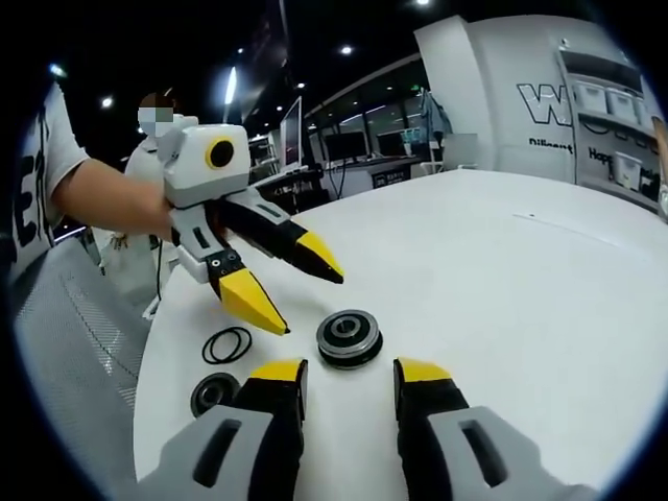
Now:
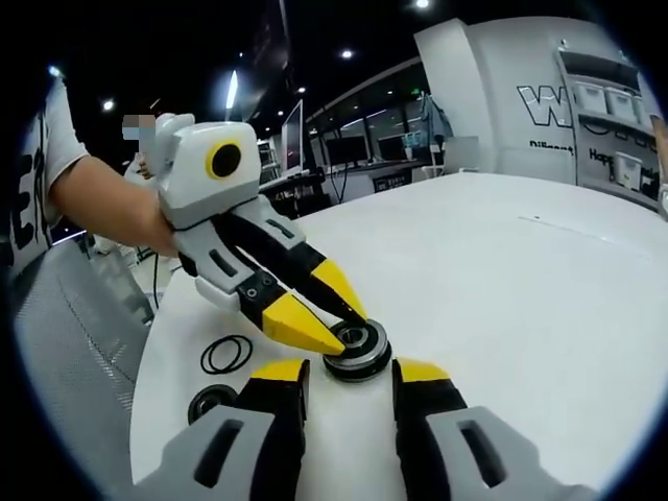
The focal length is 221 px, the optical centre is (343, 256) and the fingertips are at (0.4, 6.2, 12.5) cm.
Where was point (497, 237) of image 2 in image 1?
[491, 234]
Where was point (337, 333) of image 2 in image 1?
[332, 323]
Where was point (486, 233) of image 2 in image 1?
[481, 229]
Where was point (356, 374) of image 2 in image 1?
[348, 362]
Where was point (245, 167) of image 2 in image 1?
[238, 161]
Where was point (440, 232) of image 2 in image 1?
[435, 228]
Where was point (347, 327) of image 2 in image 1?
[340, 317]
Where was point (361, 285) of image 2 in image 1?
[356, 278]
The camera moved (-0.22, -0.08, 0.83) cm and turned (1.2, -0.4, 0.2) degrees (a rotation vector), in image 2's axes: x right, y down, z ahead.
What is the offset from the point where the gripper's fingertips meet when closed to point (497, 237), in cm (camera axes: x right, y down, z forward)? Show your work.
Same point in image 1: (491, 234)
Lens distortion: too large to triangulate
Depth ~ 24.4 cm
Right of the camera ~ 20.6 cm
Down from the camera ~ -2.6 cm
Offset = (right, down, depth) - fingertips = (20.6, -2.6, 24.4) - (0.4, 6.2, 12.5) = (20.2, -8.8, 11.9) cm
Between the fingers? no
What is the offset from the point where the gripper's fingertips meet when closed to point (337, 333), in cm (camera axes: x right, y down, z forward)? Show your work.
Same point in image 1: (332, 323)
Lens distortion: small
Without the rotation = (332, 323) rotated by (-1.2, 0.4, -0.2) degrees = (334, 328)
Parallax in y = 328 - 333 = -5 px, too small to triangulate
Depth ~ 13.4 cm
Right of the camera ~ -0.4 cm
Down from the camera ~ 4.9 cm
Offset = (right, down, depth) - fingertips = (-0.4, 4.9, 13.4) - (0.4, 6.2, 12.5) = (-0.8, -1.3, 0.9) cm
Between the fingers? maybe
